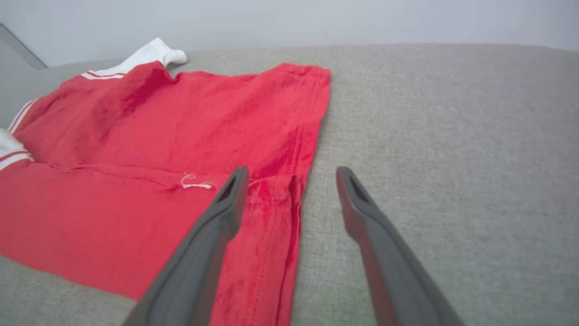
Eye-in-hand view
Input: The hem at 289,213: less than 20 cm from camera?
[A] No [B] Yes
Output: B
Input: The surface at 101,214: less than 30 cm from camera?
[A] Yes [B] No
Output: A
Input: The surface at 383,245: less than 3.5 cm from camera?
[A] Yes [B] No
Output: B
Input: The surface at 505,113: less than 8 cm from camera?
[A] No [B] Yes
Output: A
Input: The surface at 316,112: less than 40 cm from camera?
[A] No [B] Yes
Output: B
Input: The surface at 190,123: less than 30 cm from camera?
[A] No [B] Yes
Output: B
